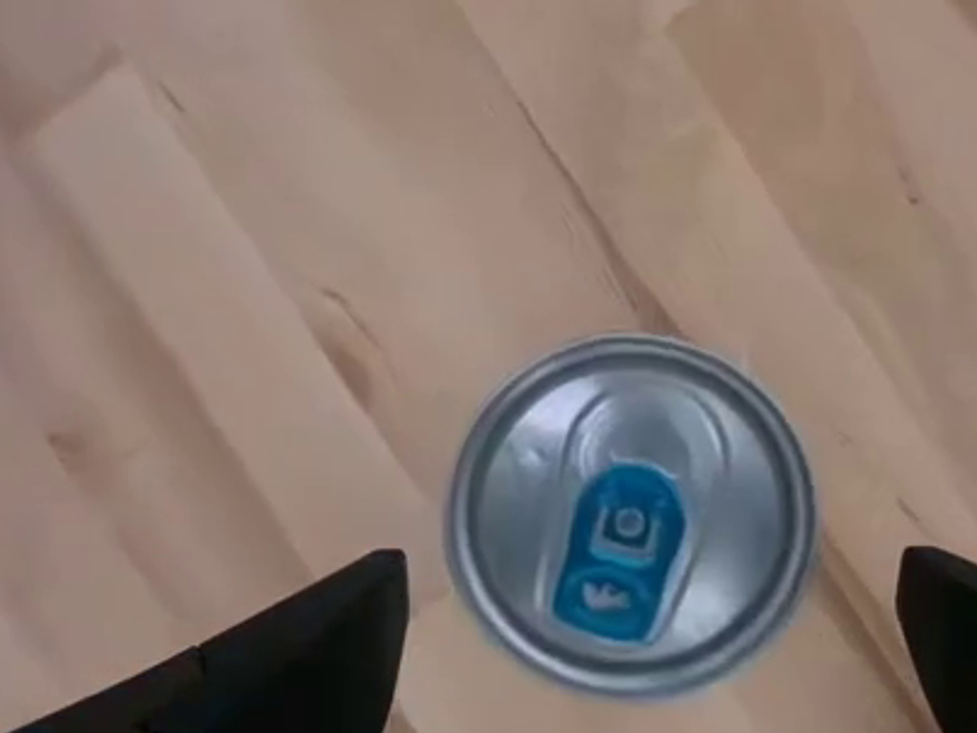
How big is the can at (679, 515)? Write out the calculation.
Physical size ≈ 11.5 cm
Edge pixels: (447, 515), (815, 515)
Apparent size = 815 - 447 = 368 px
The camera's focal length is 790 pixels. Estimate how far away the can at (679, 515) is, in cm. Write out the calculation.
Distance from the camera = focal length · physical size / apparent size = 790 · 11.5 / 368 = 24.7 cm
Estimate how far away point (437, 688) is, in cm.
25.4
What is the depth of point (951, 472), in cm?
24.0
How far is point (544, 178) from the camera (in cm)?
23.7
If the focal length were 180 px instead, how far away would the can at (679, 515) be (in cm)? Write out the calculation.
Distance from the camera = focal length · physical size / apparent size = 180 · 11.5 / 368 = 5.6 cm
